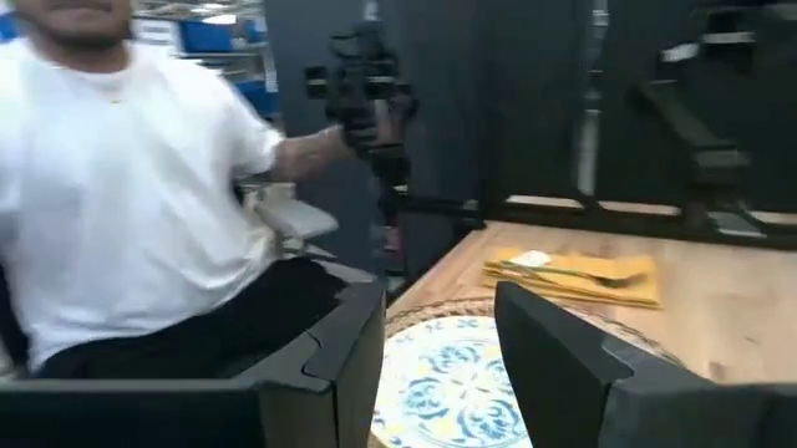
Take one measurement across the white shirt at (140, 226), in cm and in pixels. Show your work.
True size ≈ 44.8 cm
Endpoints: (140, 47), (140, 334)
Size in pixels = 334 − 47 = 287 px
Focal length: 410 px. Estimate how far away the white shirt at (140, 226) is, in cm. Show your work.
Distance from the camera = focal length × true size / size in pixels = 410 × 44.8 / 287 = 64.0 cm
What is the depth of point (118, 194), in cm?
59.2
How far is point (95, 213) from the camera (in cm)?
57.6
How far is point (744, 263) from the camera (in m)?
0.584
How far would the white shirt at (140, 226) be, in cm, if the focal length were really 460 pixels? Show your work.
Distance from the camera = focal length × true size / size in pixels = 460 × 44.8 / 287 = 71.8 cm
